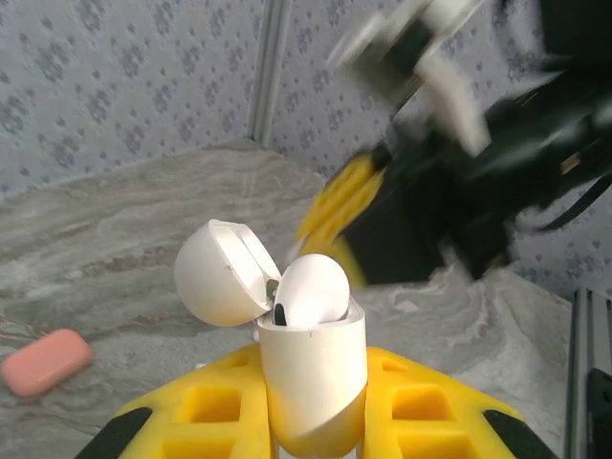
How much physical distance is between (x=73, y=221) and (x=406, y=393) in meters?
0.530

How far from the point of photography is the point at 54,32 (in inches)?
19.03

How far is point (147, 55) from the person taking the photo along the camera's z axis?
1.983ft

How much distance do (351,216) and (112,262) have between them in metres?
0.370

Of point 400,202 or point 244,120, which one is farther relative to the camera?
point 244,120

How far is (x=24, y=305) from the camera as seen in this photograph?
0.369 meters

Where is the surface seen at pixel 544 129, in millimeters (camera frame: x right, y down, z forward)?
(102, -43, 158)

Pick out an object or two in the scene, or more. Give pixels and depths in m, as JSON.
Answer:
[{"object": "open white case", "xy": [311, 367], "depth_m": 0.066}]

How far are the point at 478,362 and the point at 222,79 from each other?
0.680 m

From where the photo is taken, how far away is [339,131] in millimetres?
816

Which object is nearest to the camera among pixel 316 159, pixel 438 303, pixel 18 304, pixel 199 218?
pixel 18 304

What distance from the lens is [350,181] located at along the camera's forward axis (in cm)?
19.2

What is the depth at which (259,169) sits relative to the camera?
0.740m

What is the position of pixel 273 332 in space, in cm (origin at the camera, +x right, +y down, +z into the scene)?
(-0.6, 1.9, 6.8)

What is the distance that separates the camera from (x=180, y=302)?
41.7 cm

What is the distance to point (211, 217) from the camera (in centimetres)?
56.6

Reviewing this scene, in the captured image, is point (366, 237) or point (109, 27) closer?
point (366, 237)

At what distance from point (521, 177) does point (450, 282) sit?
446 millimetres
